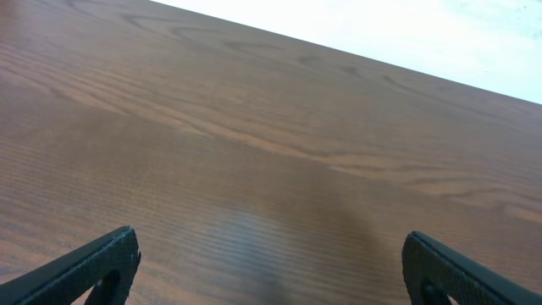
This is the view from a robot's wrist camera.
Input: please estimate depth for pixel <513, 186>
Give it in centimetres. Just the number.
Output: 36.8
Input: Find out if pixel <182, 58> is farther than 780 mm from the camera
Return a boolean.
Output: false
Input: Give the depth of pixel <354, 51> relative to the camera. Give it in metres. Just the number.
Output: 0.595
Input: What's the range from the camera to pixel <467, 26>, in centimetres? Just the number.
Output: 53.1
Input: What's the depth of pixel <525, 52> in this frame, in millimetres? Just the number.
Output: 541
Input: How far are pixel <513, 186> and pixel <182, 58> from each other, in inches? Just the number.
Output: 20.2
